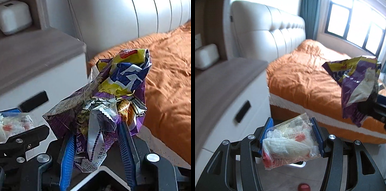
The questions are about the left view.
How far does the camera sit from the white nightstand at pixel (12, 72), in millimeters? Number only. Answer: 317
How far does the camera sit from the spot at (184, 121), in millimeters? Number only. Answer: 531
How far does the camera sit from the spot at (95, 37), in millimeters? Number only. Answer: 686
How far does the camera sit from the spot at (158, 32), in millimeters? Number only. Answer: 908
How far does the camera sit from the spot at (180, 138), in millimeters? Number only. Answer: 520
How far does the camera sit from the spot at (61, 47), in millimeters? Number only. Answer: 383
